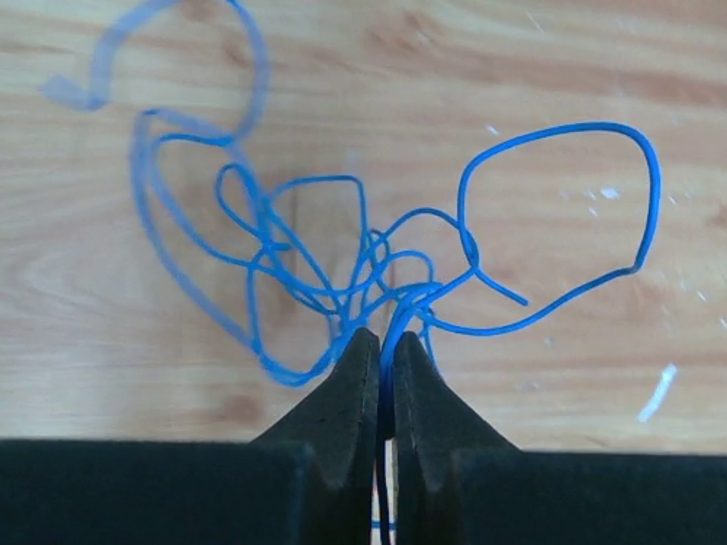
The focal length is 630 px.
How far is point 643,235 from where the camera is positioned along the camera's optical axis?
307mm

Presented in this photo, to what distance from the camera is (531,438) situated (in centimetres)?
29.7

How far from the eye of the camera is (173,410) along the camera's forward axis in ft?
0.816

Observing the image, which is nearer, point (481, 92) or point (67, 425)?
point (67, 425)

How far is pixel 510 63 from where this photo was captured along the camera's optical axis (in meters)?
0.281

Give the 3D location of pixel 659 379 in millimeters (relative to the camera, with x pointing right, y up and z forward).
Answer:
(153, -55, 316)

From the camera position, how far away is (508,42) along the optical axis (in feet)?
0.917

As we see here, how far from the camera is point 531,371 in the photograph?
0.294 m

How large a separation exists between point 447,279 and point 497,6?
0.410 ft

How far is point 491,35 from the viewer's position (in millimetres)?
277

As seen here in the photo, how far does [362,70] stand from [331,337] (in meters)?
0.113

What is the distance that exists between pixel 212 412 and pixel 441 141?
0.149 m

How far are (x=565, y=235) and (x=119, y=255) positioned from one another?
19.6 centimetres

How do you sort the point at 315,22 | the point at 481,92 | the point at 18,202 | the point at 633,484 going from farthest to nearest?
the point at 481,92 > the point at 315,22 > the point at 18,202 > the point at 633,484

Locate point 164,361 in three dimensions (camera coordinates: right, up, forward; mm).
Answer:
(-77, -34, 247)

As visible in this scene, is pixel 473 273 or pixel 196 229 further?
pixel 473 273

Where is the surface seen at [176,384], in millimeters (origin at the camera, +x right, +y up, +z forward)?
(-73, -44, 248)

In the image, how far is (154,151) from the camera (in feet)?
0.789

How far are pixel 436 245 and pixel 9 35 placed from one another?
18.1 centimetres

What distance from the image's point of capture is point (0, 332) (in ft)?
0.754

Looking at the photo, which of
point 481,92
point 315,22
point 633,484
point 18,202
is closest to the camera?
point 633,484

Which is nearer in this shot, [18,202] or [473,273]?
[18,202]

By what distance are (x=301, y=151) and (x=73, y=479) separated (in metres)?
0.231
